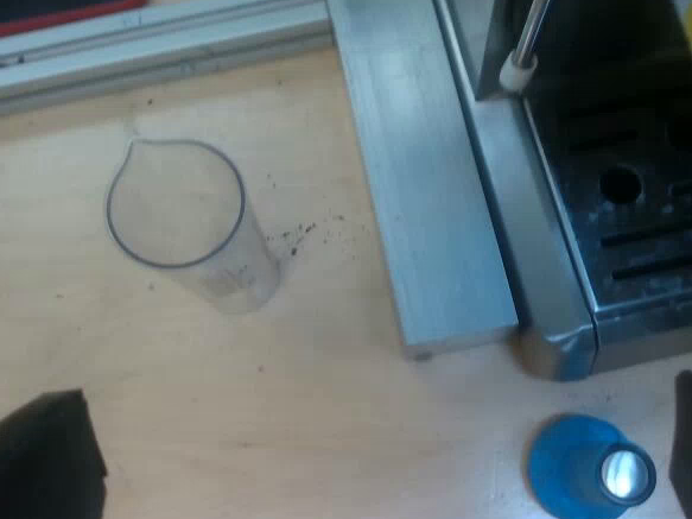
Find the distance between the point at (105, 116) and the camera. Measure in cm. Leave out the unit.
40.4
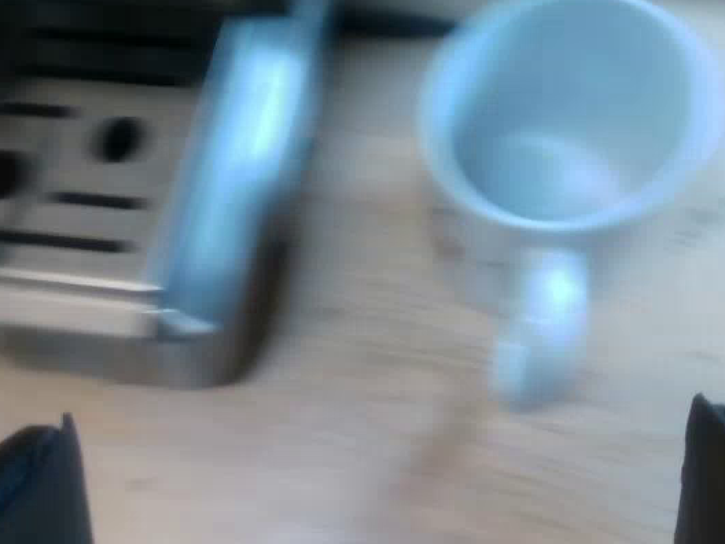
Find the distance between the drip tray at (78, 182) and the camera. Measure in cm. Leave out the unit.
29.7
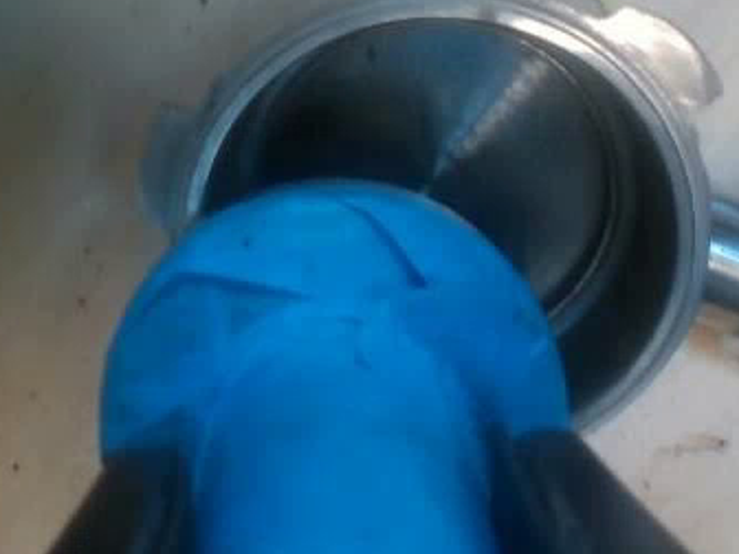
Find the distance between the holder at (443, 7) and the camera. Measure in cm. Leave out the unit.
13.6
